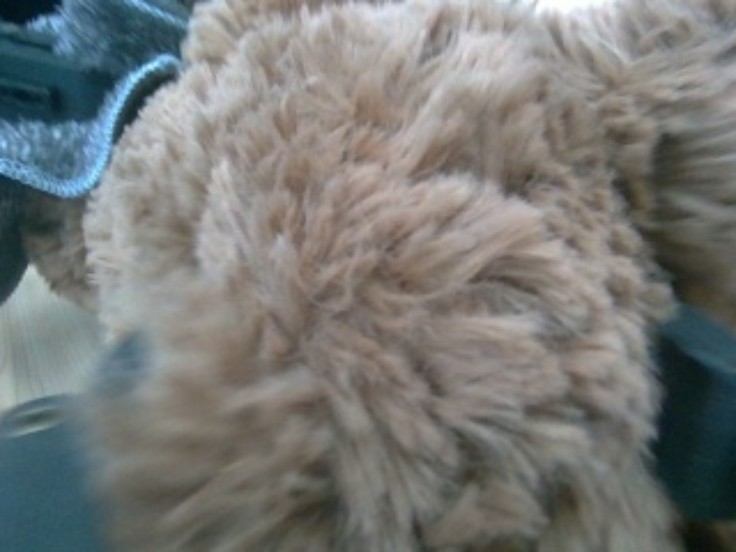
### What depth would a depth sensor at the camera report for the point at (509, 120) in cm? Tell me briefly.
The point at (509, 120) sits 7.4 cm from the camera.

### At what distance from the camera does the bear at (376, 300) appear in cm? Use a full sentence.
The range from the camera to the bear at (376, 300) is 6.7 cm.

### In this image, is the point at (617, 54) over 20 cm away from the camera?
Nope.

### Estimate depth: the point at (635, 348). In cm, please. Tell me briefly.
The depth at the point at (635, 348) is 7.1 cm.

### What's the camera depth reading for the point at (525, 263) in cm? Tell me briefly.
The depth at the point at (525, 263) is 6.9 cm.

### The point at (617, 54) and the bear at (376, 300): distance in cm? Use a full sentence.
The direct distance between the point at (617, 54) and the bear at (376, 300) works out to 5.8 cm.

### what is distance between the point at (208, 217) and the point at (509, 120)
In cm, please. Use a full sentence.
Going straight from the point at (208, 217) to the point at (509, 120) covers 4.5 cm.

### How far from the point at (615, 307) is the point at (410, 249) in cm? Use a full sentence.
A straight line from the point at (410, 249) to the point at (615, 307) would be 3.1 cm long.

